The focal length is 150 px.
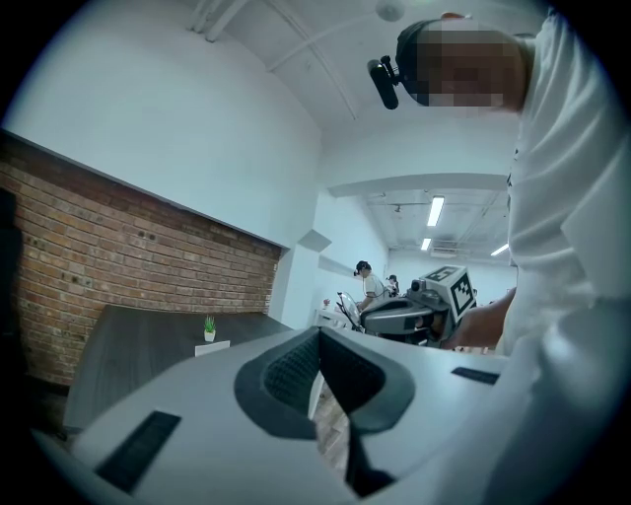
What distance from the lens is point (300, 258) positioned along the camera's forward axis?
58.95 inches

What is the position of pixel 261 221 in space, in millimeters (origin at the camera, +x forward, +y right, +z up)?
(1159, -440, 254)

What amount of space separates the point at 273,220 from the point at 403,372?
1.32 metres

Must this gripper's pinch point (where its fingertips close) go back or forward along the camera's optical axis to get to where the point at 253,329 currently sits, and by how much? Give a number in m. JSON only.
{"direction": "forward", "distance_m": 0.800}

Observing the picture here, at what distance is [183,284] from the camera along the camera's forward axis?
0.80 meters

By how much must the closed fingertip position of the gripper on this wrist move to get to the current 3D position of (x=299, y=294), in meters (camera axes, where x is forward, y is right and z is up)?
(1.394, -0.180, -0.380)

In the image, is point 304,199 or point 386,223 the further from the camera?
point 386,223

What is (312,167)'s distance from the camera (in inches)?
64.54

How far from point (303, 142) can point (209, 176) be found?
1170mm

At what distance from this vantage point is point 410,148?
109.7 centimetres

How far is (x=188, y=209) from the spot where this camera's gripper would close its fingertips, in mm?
1067

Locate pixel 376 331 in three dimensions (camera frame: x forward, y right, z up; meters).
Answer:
(0.193, 0.087, -0.115)

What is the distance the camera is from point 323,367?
0.10 m

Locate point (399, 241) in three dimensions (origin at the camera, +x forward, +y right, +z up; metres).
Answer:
(5.122, 3.123, 0.429)

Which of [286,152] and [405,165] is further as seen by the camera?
[286,152]

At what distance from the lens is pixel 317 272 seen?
212.3cm

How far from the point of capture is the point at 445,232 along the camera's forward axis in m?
3.70

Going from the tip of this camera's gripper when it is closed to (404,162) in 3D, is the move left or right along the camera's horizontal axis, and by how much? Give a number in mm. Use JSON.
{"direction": "right", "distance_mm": 795}

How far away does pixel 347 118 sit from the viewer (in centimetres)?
154.4

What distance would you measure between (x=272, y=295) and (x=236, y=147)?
1.34 m

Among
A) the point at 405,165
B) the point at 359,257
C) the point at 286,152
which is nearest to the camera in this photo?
the point at 405,165

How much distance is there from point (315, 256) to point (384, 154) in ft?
4.28

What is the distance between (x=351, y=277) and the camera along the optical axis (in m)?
3.15

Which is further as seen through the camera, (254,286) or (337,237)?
(337,237)

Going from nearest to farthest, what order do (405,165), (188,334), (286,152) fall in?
(188,334) < (405,165) < (286,152)

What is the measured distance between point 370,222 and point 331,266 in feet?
6.29

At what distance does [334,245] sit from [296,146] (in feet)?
4.55
